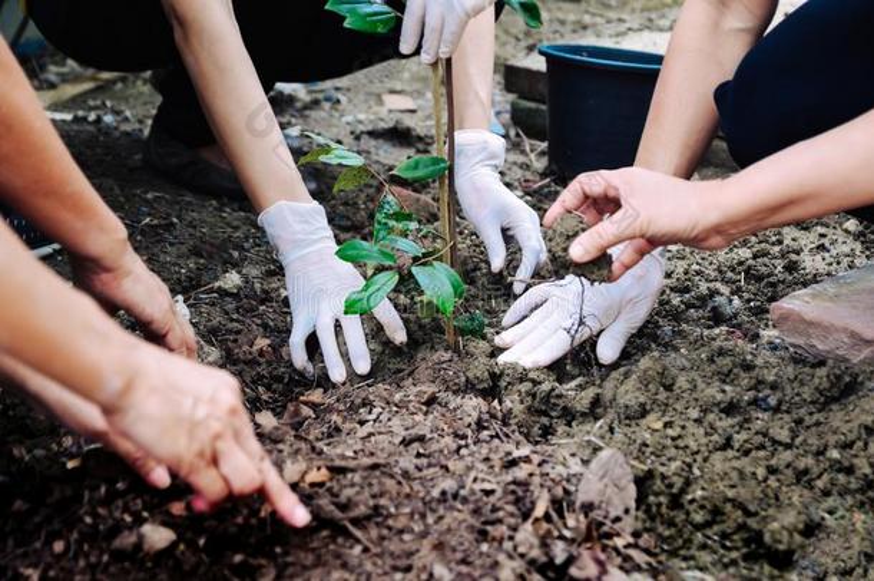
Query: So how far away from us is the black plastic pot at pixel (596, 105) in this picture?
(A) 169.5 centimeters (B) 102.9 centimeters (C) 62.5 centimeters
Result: A
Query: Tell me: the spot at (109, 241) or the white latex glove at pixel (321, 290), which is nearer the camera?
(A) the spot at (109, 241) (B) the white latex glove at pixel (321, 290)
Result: A
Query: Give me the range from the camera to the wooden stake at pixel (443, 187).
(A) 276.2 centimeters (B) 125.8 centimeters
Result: B
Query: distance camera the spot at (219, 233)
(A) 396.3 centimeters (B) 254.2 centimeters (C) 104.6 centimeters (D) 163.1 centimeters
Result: D
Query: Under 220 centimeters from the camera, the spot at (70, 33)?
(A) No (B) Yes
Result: B
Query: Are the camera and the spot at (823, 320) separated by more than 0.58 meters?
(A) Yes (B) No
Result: A
